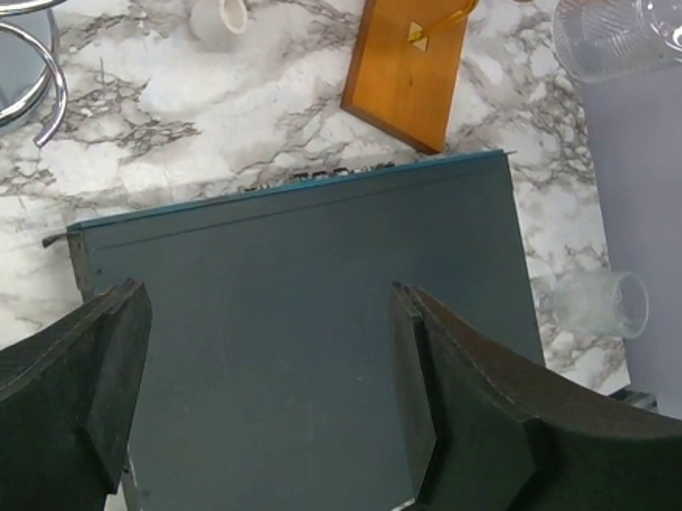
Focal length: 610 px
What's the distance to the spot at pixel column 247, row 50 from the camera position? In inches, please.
20.5
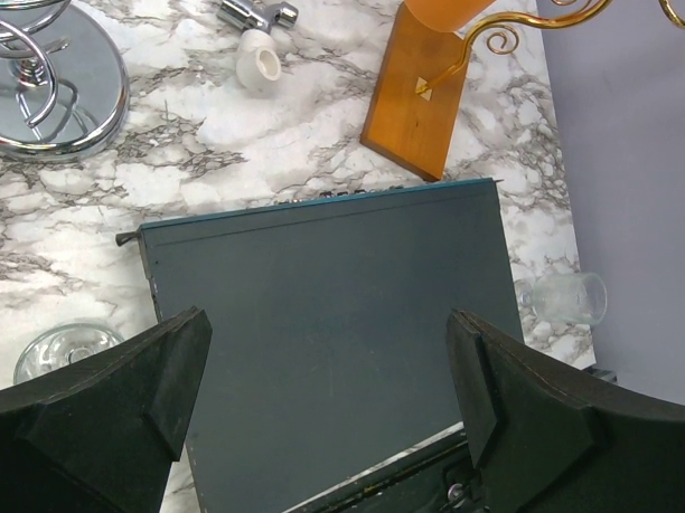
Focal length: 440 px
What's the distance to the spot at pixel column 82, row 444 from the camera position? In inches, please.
3.1
